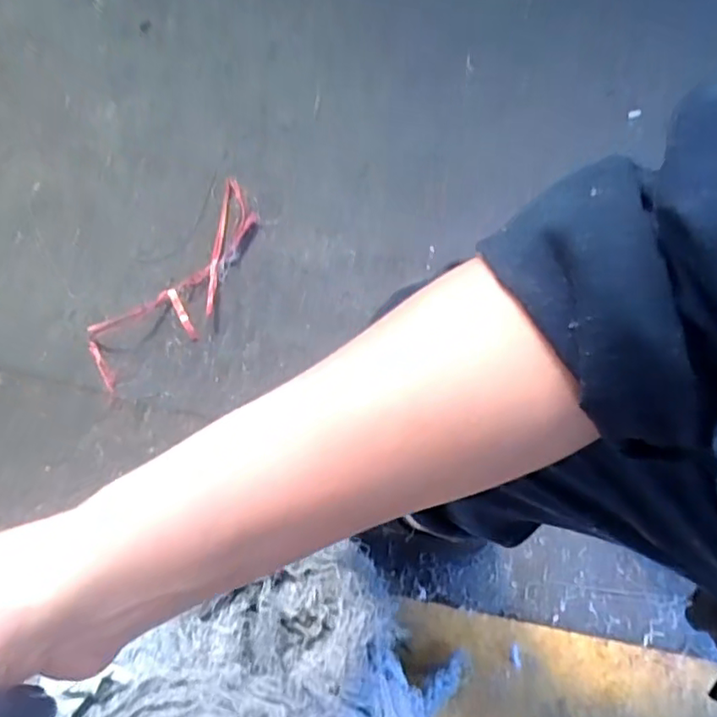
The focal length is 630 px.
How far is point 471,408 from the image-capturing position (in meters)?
0.23

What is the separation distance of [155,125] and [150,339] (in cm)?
42.1

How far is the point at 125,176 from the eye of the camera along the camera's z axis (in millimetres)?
957

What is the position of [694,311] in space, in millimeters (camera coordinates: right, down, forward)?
(111, -16, 208)

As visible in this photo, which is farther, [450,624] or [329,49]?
[329,49]

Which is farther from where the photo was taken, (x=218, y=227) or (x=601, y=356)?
(x=218, y=227)

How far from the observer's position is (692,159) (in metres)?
0.20

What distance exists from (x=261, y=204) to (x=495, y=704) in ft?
2.36

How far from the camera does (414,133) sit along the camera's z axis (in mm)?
1077

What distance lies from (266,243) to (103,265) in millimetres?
233

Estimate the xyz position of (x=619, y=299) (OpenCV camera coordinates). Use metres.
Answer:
(0.090, -0.020, 0.217)

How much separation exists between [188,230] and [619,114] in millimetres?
717

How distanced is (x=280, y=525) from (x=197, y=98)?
1.01m

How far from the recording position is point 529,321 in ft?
0.77

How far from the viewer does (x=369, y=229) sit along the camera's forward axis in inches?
39.93

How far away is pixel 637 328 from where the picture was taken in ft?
0.71

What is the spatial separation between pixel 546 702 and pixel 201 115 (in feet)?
3.24

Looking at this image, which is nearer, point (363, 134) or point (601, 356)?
point (601, 356)

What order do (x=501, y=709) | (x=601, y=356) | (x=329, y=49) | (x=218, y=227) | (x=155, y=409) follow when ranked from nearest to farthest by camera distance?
(x=601, y=356) → (x=501, y=709) → (x=155, y=409) → (x=218, y=227) → (x=329, y=49)

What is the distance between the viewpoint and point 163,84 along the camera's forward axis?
106.9 cm

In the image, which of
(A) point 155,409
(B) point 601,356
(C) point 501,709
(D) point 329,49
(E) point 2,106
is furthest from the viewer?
(D) point 329,49

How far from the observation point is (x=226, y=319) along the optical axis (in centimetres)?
85.0

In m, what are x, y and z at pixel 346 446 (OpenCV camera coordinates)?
(-0.004, 0.032, 0.224)
